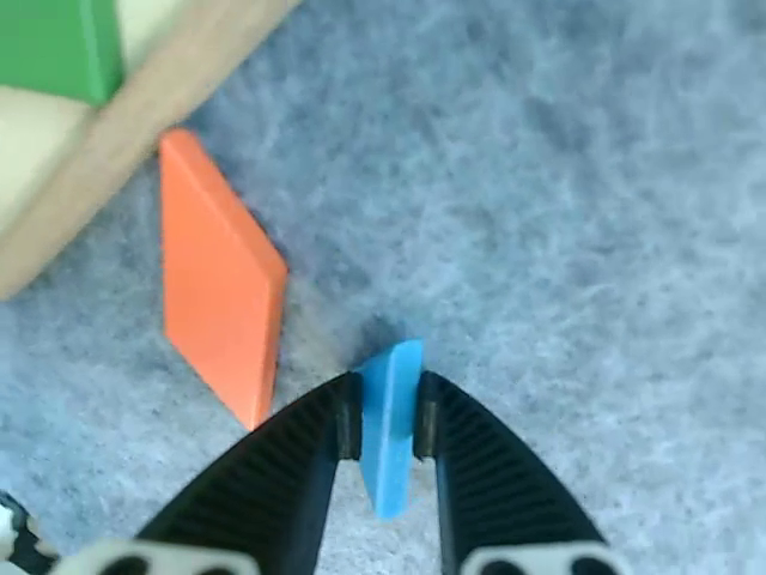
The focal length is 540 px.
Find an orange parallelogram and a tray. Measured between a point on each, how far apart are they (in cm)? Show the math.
Orange parallelogram: pixel (219, 278), depth ~ 11.2 cm
Tray: pixel (132, 114), depth ~ 10.2 cm
Difference in the image plane ~ 3.3 cm
Depth difference = 11.2 - 10.2 = 1.0 cm
Distance = sqrt(difference in the image plane**2 + depth difference**2) = sqrt(3.3**2 + 1.0**2) = 3.4 cm
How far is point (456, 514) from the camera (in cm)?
8.5
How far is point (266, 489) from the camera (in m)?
0.088
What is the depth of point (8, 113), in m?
0.112
